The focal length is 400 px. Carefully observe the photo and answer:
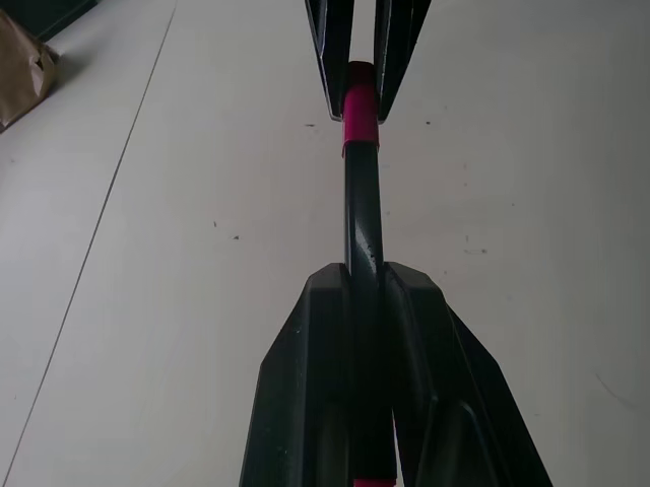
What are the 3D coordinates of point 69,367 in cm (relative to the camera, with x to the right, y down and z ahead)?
(-13.7, 6.6, 21.2)

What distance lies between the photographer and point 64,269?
25.2cm

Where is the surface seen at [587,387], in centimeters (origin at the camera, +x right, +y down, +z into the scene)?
(8.6, 4.7, 12.9)

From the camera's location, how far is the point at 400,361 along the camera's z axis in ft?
0.233

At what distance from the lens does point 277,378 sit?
64 millimetres

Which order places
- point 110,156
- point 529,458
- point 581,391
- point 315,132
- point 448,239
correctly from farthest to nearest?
point 110,156 → point 315,132 → point 448,239 → point 581,391 → point 529,458

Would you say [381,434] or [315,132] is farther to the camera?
[315,132]

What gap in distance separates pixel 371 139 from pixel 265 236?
108mm

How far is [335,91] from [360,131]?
15mm

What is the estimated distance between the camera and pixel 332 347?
0.210ft

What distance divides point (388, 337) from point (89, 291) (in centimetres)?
21.6

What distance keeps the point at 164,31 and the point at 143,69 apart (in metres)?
0.050

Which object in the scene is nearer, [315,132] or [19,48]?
[315,132]

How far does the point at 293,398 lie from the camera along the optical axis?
6.0 cm

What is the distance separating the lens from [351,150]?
108 mm

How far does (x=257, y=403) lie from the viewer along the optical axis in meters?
0.062

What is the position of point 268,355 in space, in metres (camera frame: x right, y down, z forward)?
(-0.010, 0.019, 0.068)

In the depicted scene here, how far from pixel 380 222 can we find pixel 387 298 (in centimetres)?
2.1

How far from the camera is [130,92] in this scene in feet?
1.091

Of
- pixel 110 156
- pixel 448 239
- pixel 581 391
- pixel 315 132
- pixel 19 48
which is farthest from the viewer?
pixel 19 48

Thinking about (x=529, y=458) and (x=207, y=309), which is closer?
(x=529, y=458)

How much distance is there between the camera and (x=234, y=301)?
0.193 metres
